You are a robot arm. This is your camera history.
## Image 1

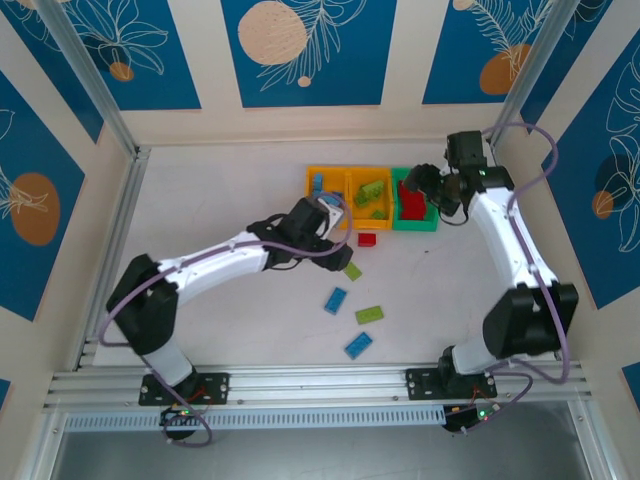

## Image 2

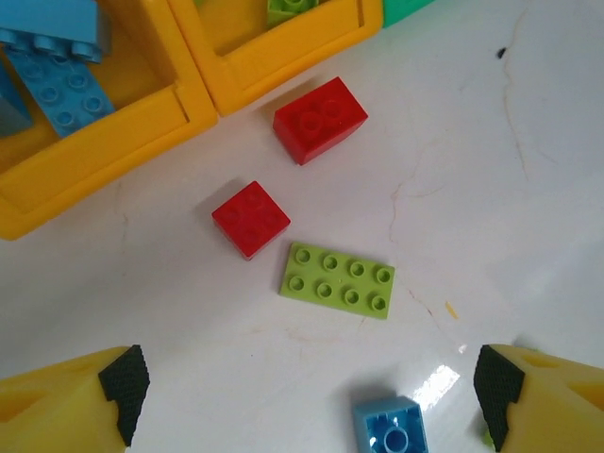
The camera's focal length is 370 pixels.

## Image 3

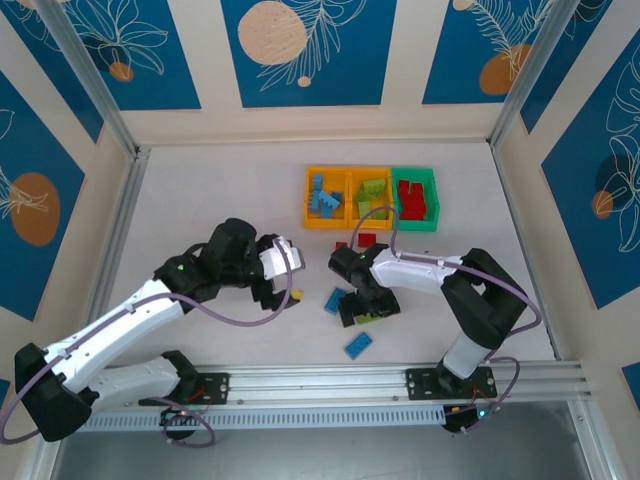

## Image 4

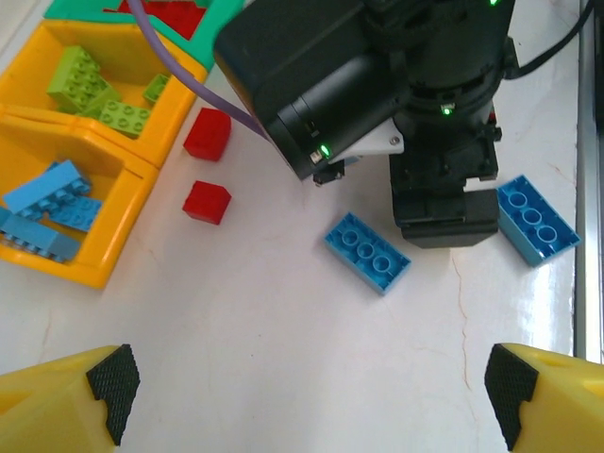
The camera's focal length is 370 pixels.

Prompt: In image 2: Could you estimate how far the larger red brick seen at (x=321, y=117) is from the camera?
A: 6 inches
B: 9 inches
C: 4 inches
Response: B: 9 inches

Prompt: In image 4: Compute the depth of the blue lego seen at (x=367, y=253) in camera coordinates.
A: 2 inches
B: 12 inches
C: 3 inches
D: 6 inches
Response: B: 12 inches

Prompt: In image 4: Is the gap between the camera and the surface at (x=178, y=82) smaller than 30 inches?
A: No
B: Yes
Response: B: Yes

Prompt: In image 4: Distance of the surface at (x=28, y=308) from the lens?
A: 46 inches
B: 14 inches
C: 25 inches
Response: B: 14 inches

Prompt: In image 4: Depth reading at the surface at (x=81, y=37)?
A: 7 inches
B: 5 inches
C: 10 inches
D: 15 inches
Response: D: 15 inches

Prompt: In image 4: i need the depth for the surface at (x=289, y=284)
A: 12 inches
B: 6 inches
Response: A: 12 inches

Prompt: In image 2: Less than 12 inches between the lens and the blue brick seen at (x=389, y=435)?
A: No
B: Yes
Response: B: Yes

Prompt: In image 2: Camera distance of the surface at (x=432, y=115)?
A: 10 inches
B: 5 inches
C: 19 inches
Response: A: 10 inches

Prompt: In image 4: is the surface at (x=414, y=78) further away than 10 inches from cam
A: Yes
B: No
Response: B: No

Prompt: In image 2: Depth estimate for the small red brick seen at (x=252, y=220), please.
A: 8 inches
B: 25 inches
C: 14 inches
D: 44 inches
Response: A: 8 inches

